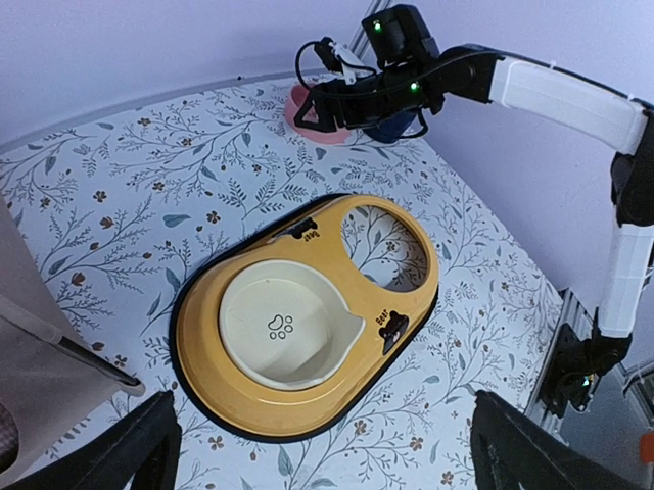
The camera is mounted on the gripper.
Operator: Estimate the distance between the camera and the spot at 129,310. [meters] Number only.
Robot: 0.30
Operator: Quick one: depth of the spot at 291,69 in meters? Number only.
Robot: 0.68
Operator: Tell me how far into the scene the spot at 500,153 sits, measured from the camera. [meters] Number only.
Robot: 0.64
